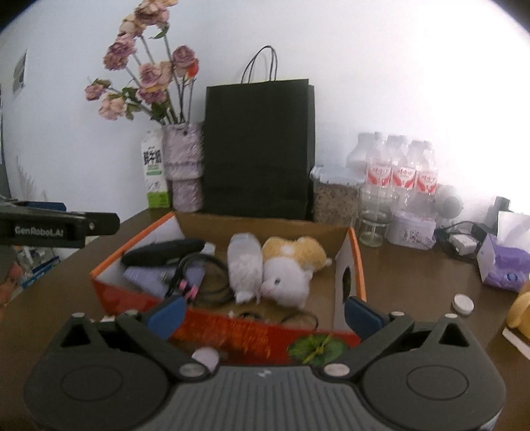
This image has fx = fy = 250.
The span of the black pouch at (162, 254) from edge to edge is 3.3 cm.
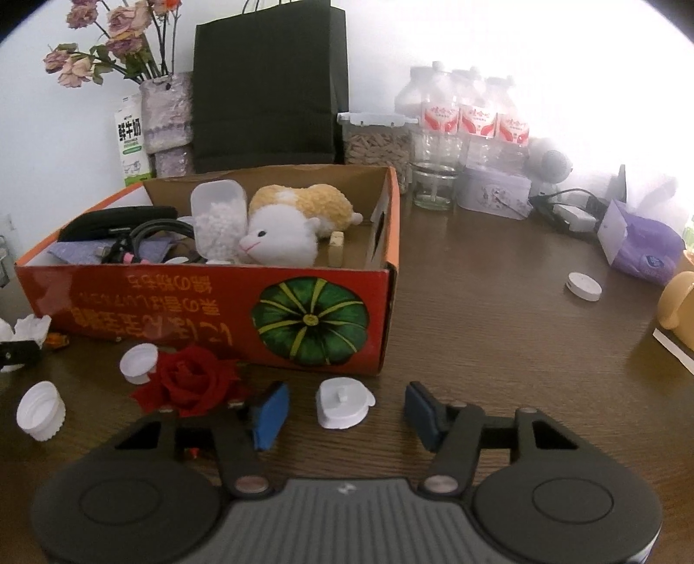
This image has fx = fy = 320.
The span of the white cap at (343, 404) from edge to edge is 3.0 cm.
